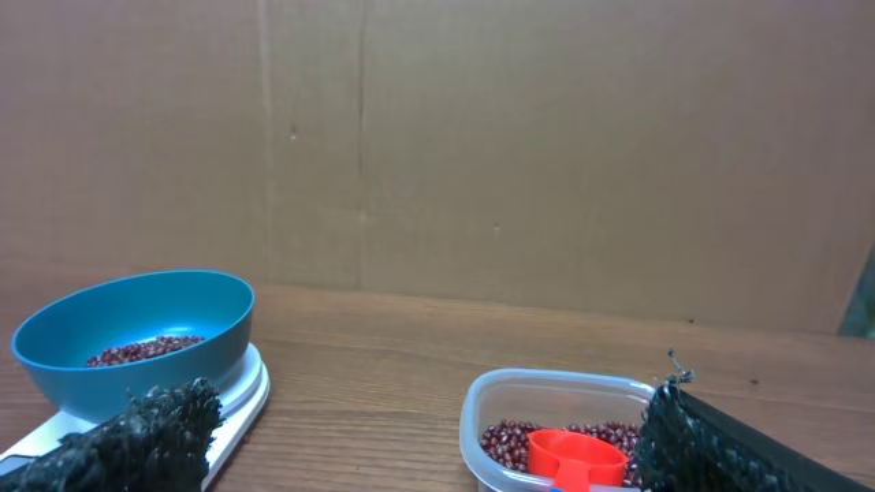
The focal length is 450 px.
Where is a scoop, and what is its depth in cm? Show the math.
Location: (569, 463)
Edges: (530, 457), (624, 467)
Size in the image = sqrt((624 - 530)^2 + (467 - 457)^2) = 95 px
Real size: about 5.8 cm
Distance = focal length * real size / size in the image = 450 * 5.8 / 95 = 27.5 cm
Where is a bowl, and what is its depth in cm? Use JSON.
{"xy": [181, 302], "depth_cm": 44.3}
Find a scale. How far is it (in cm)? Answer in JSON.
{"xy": [244, 391], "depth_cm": 37.3}
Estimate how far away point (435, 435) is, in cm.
38.7
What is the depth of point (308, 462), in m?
0.352
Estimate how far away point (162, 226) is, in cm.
68.6
